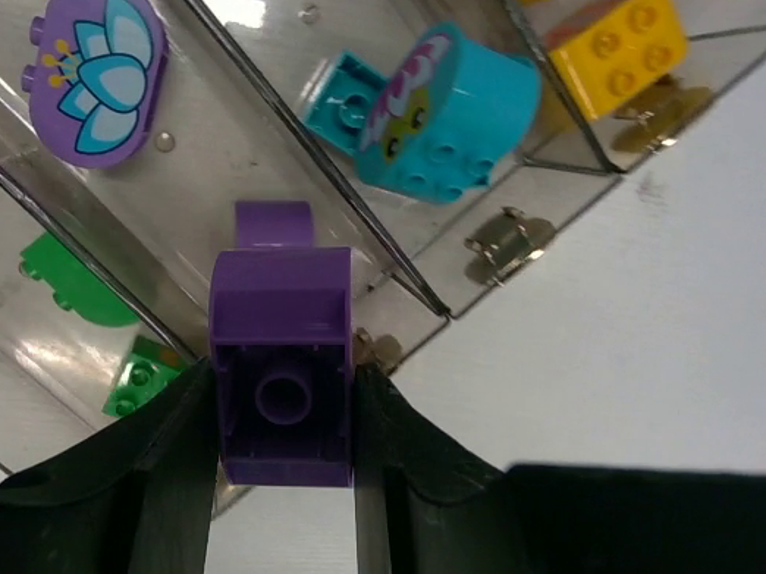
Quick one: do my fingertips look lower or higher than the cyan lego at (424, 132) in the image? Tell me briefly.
The fingertips are lower in the image.
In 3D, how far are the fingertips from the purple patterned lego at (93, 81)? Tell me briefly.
approx 4.8 in
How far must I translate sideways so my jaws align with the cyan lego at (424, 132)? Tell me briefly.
Best guess: 1.7 in to the right.
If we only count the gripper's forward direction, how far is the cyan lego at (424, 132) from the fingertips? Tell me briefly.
2.9 in or so.
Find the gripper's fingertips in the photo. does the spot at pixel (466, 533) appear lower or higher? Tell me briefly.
In the photo, the spot at pixel (466, 533) appears lower than the gripper's fingertips.
